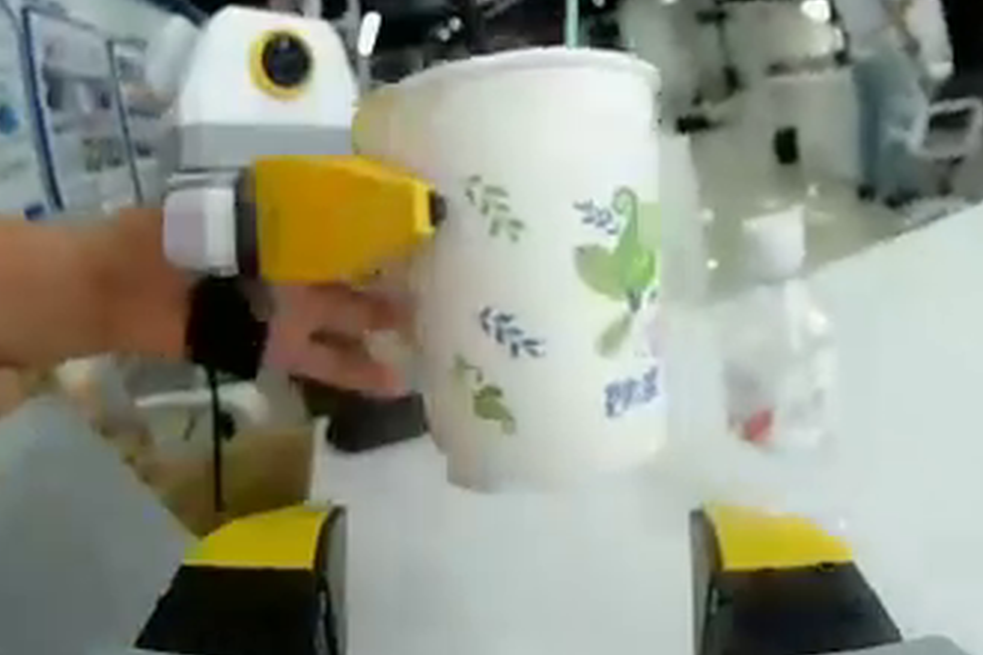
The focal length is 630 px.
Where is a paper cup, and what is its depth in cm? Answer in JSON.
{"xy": [537, 144], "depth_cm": 11.0}
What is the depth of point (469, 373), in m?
0.116
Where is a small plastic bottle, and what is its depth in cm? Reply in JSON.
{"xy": [775, 346], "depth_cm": 28.4}
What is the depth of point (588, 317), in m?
0.112
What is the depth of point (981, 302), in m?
0.487
